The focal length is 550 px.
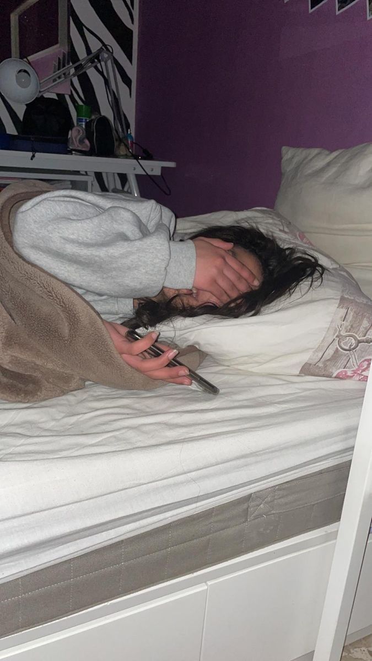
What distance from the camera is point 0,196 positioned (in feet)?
2.97

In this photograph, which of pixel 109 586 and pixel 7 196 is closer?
pixel 109 586

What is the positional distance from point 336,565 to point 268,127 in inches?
52.2

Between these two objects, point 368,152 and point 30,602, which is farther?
point 368,152

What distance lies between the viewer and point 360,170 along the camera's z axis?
1099 millimetres

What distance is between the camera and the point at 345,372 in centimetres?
88

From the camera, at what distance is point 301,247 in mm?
1022

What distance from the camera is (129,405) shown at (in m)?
0.79

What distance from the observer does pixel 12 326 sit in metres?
0.80

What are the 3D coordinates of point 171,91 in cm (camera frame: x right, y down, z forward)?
(-6, -103, 237)

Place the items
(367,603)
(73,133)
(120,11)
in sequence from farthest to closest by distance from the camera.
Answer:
(120,11) → (73,133) → (367,603)

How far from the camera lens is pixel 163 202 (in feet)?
8.48

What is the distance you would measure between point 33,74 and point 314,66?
50.3 inches

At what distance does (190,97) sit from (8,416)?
1.80 meters

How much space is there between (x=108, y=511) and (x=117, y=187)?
8.27ft

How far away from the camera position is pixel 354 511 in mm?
729

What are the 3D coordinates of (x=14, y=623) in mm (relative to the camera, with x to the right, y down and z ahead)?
(-192, 328, 614)

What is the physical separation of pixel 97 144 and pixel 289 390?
5.56ft

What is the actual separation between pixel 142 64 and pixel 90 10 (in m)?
0.34

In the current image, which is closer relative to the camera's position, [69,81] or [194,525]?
[194,525]

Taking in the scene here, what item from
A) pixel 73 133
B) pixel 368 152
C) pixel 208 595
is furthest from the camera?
pixel 73 133

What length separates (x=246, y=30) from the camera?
5.77 feet

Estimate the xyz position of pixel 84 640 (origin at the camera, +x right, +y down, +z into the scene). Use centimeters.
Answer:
(-12, 37, 66)
